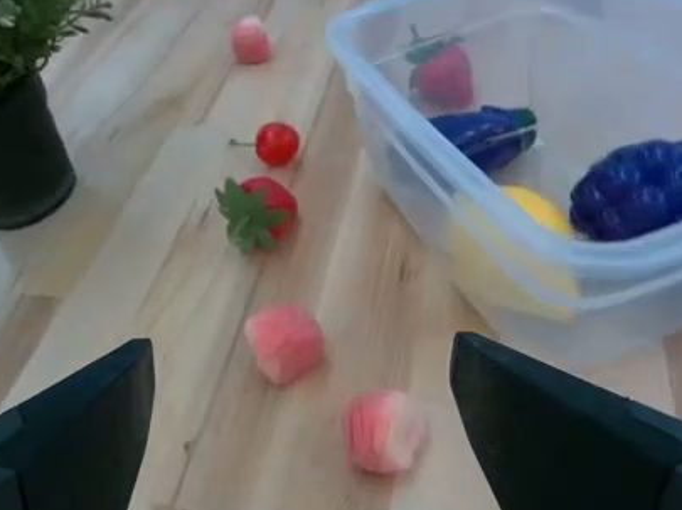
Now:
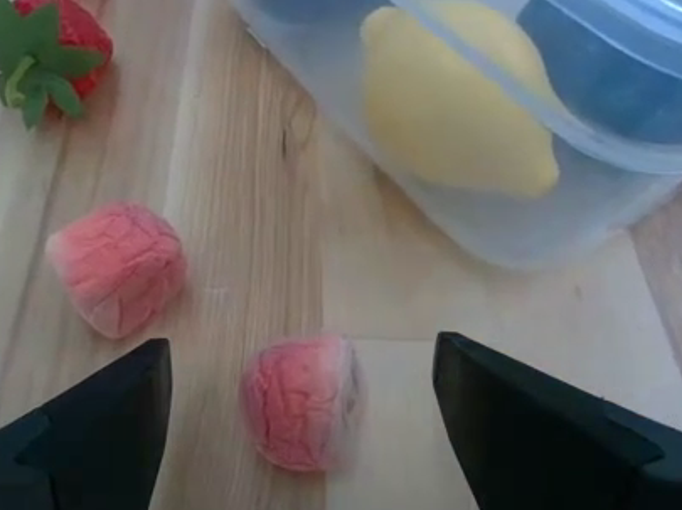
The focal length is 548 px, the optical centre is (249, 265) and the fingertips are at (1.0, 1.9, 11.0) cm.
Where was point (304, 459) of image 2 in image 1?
[374, 463]
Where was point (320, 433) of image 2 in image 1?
[382, 445]
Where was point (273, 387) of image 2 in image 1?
[358, 417]
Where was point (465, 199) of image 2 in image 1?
[512, 316]
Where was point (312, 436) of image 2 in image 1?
[377, 449]
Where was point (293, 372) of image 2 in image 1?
[370, 409]
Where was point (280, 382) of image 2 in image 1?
[362, 414]
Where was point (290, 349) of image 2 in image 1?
[372, 397]
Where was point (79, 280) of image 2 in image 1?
[260, 346]
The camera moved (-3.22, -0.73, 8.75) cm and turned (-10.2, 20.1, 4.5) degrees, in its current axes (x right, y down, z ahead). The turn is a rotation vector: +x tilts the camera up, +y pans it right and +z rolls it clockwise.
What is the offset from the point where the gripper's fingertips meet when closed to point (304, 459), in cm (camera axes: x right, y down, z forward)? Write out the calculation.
Match in image 1: (374, 463)
Lens distortion: small
With the camera's turn undone = (374, 463) rotated by (10.2, -20.1, -4.5) degrees = (188, 352)
Parallax in x = 188 - 304 = -116 px
Pixels from centre = 188 - 249 = -61 px
Depth = (focal length * move right - pixels from centre * move ahead) / parallax = (548 * (-3.22) - (-61) * 8.75) / (-116) = (-1764.56 - (-533.75)) / (-116) = -1230.81 / (-116) = 10.6 cm
Right of the camera = (x - centre x) * depth / focal length = (304 - 249) * 10.6 / 548 = 1.1 cm
Down from the camera = (y - centre y) * depth / focal length = (459 - 265) * 10.6 / 548 = 3.8 cm
From the fingertips = (right, down, depth) - fingertips = (1.1, 3.8, 10.6) - (1.0, 1.9, 11.0) = (0.1, 1.9, -0.4) cm
Would closing now pinch that exact spot? maybe
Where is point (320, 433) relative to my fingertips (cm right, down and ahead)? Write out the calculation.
Match in image 1: (382, 445)
Lens distortion: small
With the camera's turn undone = (382, 445) rotated by (10.2, -20.1, -4.5) degrees = (194, 335)
Parallax in x = 194 - 320 = -126 px
Pixels from centre = 194 - 249 = -55 px
Depth = (focal length * move right - pixels from centre * move ahead) / parallax = (548 * (-3.22) - (-55) * 8.75) / (-126) = (-1764.56 - (-481.25)) / (-126) = -1283.31 / (-126) = 10.2 cm
Right of the camera = (x - centre x) * depth / focal length = (320 - 249) * 10.2 / 548 = 1.3 cm
Down from the camera = (y - centre y) * depth / focal length = (433 - 265) * 10.2 / 548 = 3.1 cm
From the fingertips = (right, down, depth) - fingertips = (1.3, 3.1, 10.2) - (1.0, 1.9, 11.0) = (0.3, 1.2, -0.8) cm
Would closing now pinch that exact spot? yes
